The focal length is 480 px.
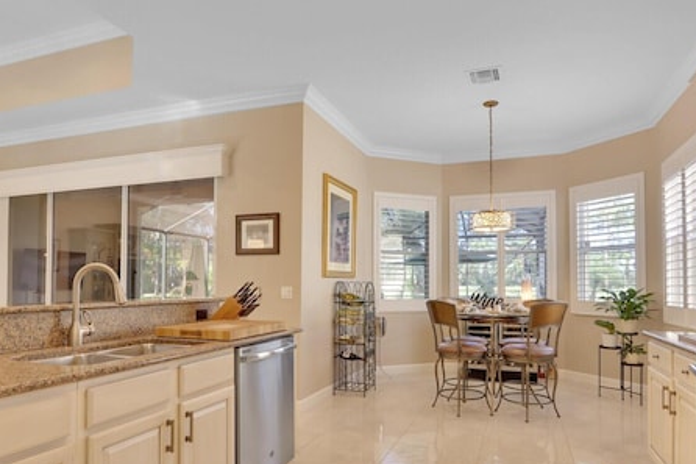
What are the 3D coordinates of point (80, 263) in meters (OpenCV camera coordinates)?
(-3.02, 0.36, 5.29)

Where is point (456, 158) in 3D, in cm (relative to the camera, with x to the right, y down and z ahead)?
(145, -97, 654)

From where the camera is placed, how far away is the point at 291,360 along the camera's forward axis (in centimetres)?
296

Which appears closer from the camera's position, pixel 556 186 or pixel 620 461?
pixel 620 461

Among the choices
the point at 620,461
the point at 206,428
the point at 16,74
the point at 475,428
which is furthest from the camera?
the point at 16,74

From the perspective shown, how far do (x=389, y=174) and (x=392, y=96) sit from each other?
1712mm

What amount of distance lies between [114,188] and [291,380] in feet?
11.1

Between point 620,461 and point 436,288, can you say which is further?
point 436,288

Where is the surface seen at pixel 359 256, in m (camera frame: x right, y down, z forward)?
(0.14, 0.32, 5.85)

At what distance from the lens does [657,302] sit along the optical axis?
4.90m

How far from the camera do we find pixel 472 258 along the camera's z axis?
6.36 meters

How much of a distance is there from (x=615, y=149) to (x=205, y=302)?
189 inches

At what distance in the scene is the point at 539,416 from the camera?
4.22 metres

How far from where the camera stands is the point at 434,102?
191 inches

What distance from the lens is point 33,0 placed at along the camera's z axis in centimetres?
352

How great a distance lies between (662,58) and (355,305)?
3.41 meters

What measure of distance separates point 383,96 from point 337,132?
2.62ft

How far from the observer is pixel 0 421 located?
51.3 inches

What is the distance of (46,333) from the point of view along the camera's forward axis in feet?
6.80

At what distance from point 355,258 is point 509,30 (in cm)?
290

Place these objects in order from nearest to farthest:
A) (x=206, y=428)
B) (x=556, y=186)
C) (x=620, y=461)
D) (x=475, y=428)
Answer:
1. (x=206, y=428)
2. (x=620, y=461)
3. (x=475, y=428)
4. (x=556, y=186)

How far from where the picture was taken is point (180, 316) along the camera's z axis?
292cm
